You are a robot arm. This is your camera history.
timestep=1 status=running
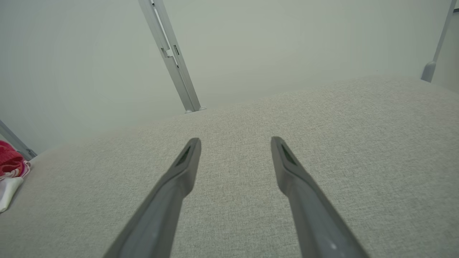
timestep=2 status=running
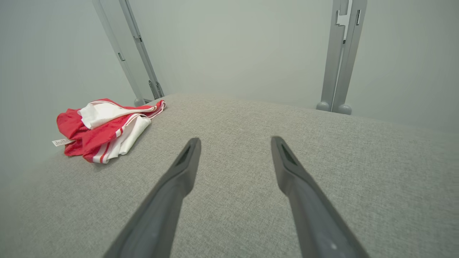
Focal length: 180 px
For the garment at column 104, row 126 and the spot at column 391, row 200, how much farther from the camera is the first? About 14.9 cm.
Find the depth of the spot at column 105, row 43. About 71.3 cm.
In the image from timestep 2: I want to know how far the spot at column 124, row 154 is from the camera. About 28.6 cm.
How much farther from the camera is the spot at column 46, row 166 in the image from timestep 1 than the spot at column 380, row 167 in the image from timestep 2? 21.1 cm.
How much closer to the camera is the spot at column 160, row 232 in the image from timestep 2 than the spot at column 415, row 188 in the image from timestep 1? 11.5 cm.
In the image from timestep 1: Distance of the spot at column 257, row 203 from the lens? About 20.0 cm.
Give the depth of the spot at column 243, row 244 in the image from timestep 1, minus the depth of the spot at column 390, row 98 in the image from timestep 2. -30.4 cm.
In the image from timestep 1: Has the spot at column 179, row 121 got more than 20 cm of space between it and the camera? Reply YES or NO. YES.
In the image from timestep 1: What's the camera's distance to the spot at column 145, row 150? About 34.3 cm.
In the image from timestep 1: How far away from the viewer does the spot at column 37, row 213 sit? About 27.1 cm.
